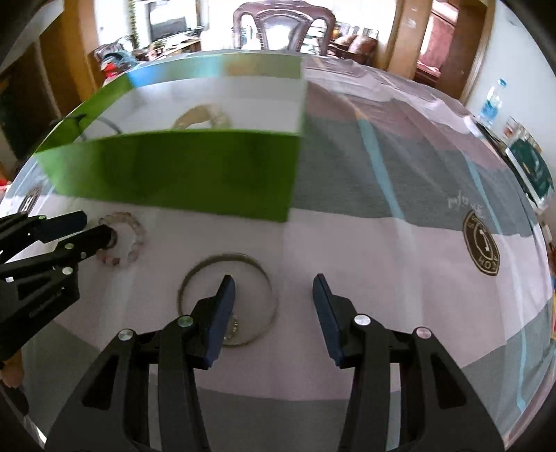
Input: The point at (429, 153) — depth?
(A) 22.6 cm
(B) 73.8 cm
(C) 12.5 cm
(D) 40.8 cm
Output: (A)
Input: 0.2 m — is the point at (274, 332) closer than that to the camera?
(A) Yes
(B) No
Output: (A)
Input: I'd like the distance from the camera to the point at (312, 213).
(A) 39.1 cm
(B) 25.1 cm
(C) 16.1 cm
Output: (C)
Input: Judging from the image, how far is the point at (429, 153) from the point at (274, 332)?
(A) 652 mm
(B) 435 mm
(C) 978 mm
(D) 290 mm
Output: (D)
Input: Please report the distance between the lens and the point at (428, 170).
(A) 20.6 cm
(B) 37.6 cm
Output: (A)
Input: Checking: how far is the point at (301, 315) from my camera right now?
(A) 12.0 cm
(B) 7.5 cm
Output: (A)
